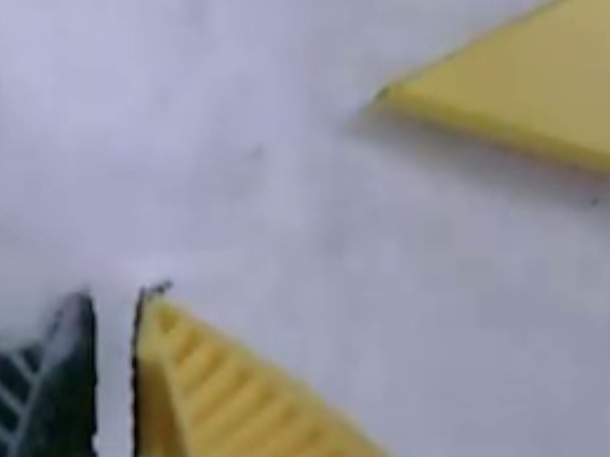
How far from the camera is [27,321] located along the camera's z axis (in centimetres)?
13.6

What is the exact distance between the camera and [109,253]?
137 mm

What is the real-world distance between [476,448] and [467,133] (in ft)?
0.129

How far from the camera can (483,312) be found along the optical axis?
0.466 feet

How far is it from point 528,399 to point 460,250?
0.020 metres

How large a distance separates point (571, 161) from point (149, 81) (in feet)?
0.177

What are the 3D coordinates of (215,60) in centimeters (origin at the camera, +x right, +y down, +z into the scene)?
(-1.1, -2.2, 13.9)

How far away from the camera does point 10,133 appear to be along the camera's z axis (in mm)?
136

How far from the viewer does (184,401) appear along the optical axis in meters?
0.115

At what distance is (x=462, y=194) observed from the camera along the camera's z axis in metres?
0.142

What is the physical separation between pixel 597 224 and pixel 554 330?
0.014 metres

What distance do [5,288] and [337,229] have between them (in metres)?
0.044

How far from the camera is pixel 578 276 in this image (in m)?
0.143

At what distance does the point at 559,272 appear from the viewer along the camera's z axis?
14.3cm

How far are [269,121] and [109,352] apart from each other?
3.6 cm

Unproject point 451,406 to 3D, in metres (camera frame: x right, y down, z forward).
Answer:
(0.018, 0.022, 0.142)

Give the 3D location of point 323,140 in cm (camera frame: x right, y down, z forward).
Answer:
(0.2, -1.1, 14.0)

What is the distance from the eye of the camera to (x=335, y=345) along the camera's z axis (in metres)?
0.140
